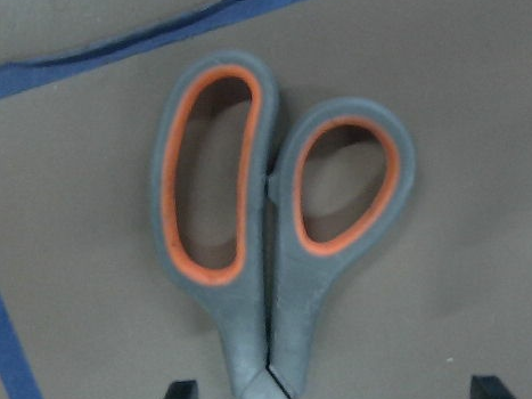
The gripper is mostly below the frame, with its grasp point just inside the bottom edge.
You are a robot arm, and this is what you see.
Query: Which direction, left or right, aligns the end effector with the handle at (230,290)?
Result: left
